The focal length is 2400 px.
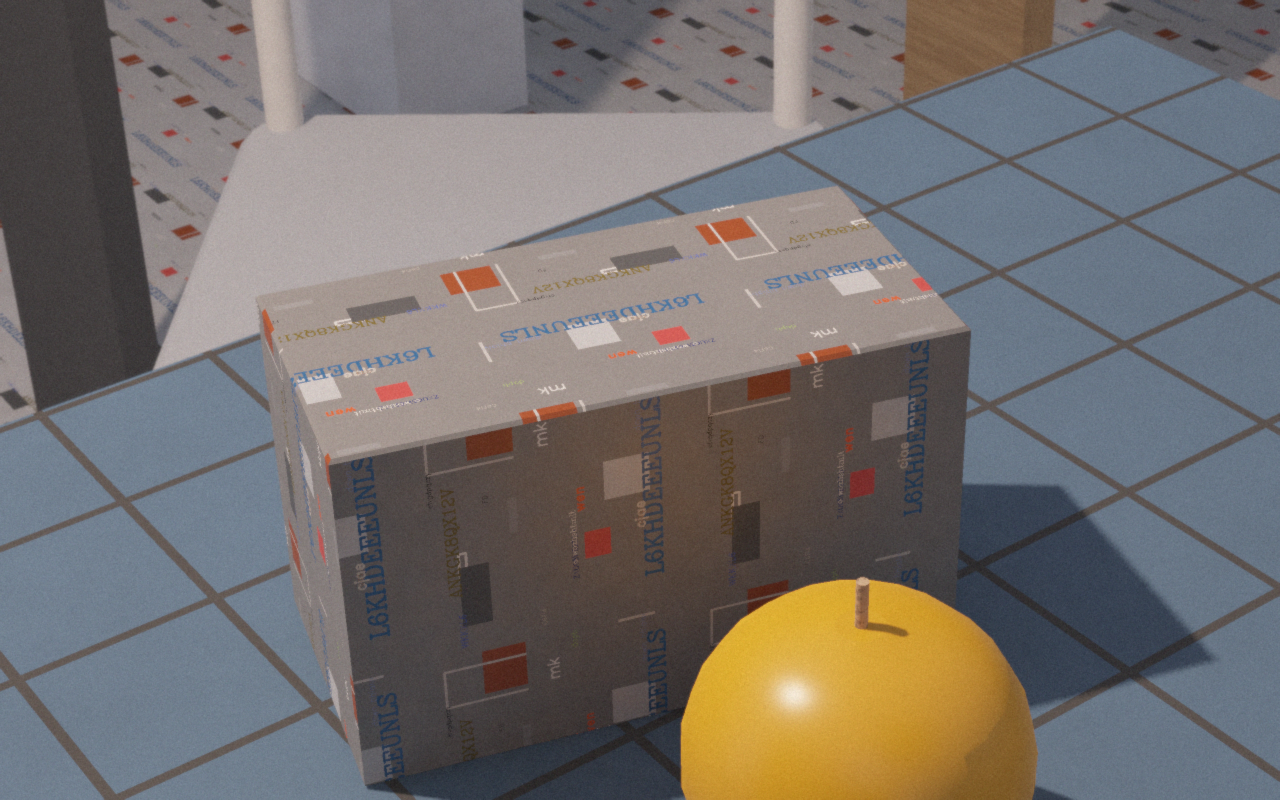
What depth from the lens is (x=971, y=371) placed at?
638 millimetres

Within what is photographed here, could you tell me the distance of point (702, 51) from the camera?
2.99 m

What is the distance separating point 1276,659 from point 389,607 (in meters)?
0.20

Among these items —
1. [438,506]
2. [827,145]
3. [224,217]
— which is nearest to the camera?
[438,506]

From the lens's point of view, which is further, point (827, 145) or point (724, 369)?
point (827, 145)

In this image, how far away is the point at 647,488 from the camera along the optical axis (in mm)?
490

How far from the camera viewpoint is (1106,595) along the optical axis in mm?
555

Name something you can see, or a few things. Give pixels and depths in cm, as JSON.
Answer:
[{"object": "box", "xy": [602, 464], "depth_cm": 48.3}]

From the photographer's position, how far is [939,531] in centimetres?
52.3

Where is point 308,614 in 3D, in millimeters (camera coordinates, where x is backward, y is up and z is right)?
(-539, -48, -75)

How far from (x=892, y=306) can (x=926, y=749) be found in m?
0.11

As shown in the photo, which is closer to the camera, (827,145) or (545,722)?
(545,722)

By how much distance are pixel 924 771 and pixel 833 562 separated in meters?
0.09

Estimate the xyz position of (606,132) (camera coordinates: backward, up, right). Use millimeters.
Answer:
(-1773, 198, -25)

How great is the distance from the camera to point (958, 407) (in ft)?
1.66

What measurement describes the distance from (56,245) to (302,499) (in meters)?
1.51

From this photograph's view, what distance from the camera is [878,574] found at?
1.716ft

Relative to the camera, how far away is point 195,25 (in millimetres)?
3096
